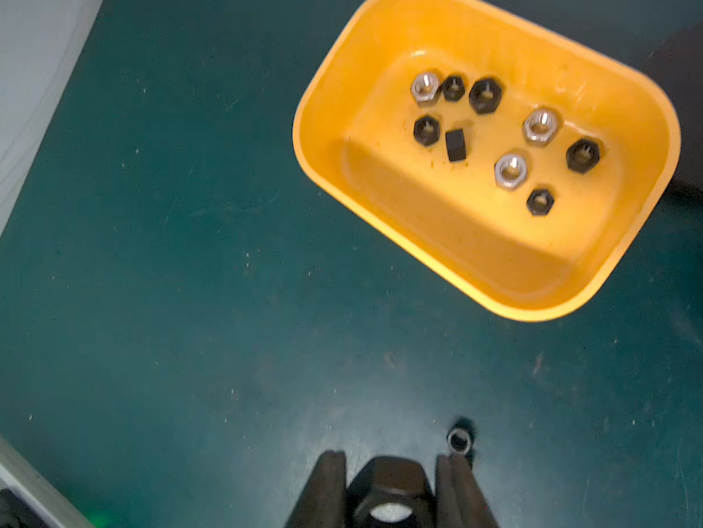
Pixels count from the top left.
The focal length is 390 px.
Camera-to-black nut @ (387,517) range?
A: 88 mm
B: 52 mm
A: 88 mm
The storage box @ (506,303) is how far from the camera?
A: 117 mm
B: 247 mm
B: 247 mm
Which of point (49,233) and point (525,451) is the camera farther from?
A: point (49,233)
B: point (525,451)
A: point (49,233)
